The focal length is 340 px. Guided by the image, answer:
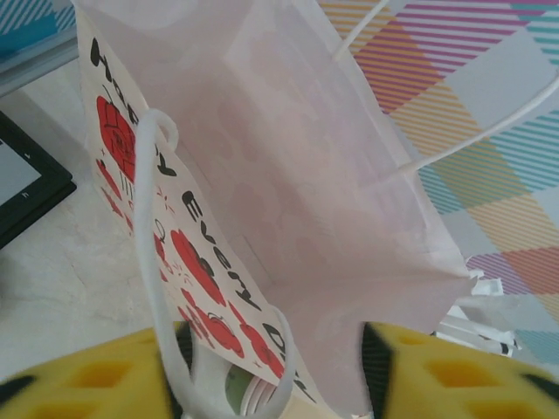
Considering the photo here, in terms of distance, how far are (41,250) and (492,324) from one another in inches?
16.26

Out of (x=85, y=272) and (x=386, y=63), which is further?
(x=386, y=63)

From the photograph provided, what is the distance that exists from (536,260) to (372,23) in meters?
0.385

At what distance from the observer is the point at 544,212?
0.414 metres

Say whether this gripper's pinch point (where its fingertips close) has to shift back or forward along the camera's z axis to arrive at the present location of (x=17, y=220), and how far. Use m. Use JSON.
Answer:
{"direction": "forward", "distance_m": 0.207}

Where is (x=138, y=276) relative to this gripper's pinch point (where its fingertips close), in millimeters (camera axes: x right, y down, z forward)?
(-145, 34, 269)

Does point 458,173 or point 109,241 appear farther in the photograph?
point 458,173

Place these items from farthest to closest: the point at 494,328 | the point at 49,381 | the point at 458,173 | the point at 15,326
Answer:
1. the point at 458,173
2. the point at 15,326
3. the point at 494,328
4. the point at 49,381

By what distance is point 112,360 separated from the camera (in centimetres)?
7.1

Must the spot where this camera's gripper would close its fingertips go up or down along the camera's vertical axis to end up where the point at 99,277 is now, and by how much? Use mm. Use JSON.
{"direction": "down", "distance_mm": 33}

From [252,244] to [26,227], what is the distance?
0.229 metres

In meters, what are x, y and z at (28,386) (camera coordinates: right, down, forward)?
(-0.044, 0.032, 0.061)

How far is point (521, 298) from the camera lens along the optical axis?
53.2cm

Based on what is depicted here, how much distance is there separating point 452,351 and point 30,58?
0.490 m

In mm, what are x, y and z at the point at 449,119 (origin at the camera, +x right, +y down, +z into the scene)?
(211, -111, 412)

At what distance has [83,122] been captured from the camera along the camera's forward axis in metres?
0.372

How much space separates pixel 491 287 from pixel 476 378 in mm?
245

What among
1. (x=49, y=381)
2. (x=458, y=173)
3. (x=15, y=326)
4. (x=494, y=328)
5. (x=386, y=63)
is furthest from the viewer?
(x=458, y=173)

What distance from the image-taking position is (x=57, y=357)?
31.8 cm

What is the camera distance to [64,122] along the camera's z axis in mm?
364

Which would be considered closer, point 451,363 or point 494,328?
point 451,363

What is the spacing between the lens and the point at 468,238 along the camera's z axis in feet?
1.695

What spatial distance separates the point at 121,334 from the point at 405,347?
340 millimetres

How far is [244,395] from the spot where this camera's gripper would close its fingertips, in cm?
22.9

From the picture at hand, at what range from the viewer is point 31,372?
6.6 cm

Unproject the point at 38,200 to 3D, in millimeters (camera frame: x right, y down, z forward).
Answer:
(-214, -9, 308)

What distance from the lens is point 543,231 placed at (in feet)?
1.416
